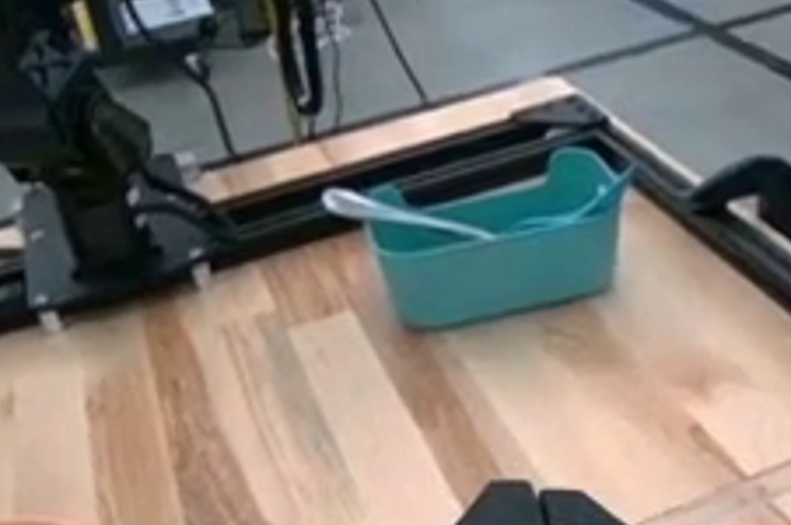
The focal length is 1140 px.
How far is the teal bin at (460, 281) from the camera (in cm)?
67.3
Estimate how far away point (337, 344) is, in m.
0.71
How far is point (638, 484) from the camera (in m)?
0.56
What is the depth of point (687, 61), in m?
3.31
